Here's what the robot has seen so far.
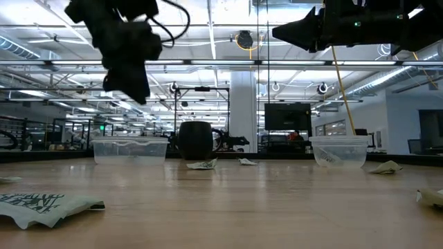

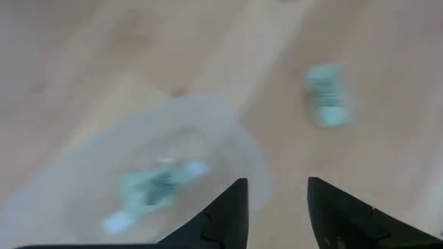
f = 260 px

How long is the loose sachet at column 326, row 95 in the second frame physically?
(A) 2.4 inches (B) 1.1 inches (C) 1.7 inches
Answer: A
